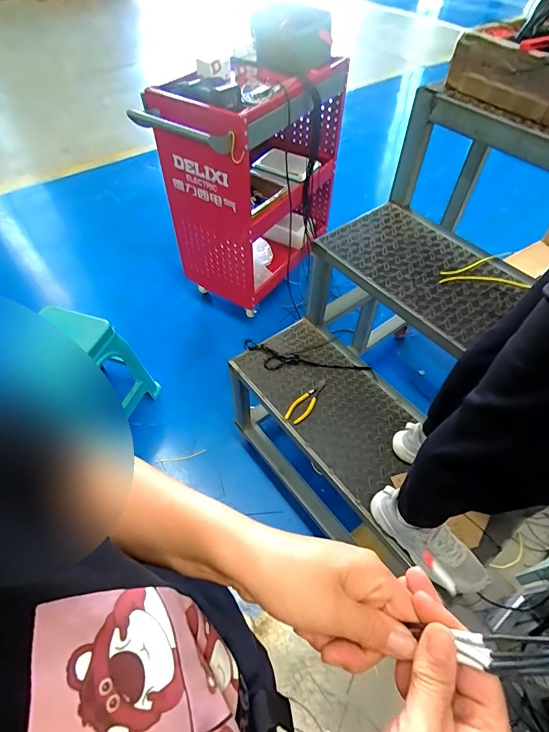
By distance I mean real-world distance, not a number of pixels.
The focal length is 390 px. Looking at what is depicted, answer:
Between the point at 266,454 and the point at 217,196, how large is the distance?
0.940 metres

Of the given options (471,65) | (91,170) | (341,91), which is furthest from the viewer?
(91,170)

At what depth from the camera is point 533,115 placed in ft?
2.517

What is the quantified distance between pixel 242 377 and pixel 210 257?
699mm

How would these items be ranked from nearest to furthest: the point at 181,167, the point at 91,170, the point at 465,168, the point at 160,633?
the point at 160,633 → the point at 465,168 → the point at 181,167 → the point at 91,170

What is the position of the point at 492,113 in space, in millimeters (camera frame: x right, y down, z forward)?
(464, -538, 823)

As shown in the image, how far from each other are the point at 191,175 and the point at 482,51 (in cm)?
93.9

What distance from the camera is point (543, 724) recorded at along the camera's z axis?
97.0 centimetres

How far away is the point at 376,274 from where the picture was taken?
0.929 meters

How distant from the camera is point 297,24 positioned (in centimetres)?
150.2

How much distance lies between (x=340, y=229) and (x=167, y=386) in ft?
3.536

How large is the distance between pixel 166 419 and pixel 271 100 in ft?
4.021

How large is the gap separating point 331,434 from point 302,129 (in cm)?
153.3

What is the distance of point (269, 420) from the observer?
1417 millimetres

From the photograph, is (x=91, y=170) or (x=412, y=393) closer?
(x=412, y=393)

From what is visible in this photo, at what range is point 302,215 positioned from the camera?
5.862ft

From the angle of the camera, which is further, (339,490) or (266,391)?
(266,391)

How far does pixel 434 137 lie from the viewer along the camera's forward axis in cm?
219.8

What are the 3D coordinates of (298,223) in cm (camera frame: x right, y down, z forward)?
(10.9, -64.6, 175.8)

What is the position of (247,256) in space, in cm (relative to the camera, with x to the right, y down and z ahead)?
(-10.9, -44.0, 155.1)

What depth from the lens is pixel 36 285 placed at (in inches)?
79.37

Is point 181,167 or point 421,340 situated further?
point 421,340

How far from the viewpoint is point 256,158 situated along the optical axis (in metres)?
1.747
